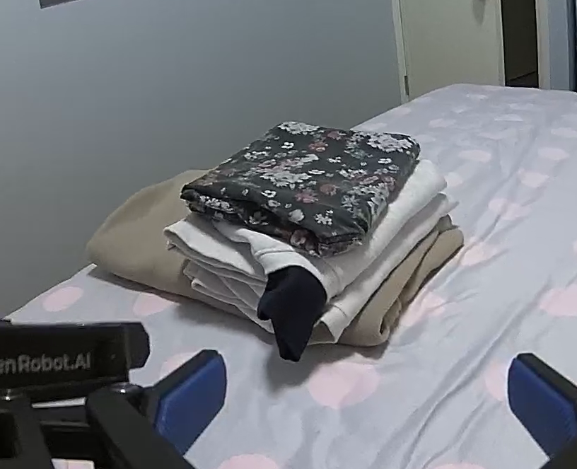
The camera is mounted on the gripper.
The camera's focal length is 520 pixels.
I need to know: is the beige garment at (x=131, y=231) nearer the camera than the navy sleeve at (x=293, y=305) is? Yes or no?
No
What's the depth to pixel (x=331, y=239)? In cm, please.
49.6cm
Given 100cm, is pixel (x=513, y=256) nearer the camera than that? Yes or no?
Yes
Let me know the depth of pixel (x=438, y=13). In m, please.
2.176m
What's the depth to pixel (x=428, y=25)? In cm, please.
224.6cm
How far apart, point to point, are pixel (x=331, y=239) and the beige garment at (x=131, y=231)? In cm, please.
40.0cm
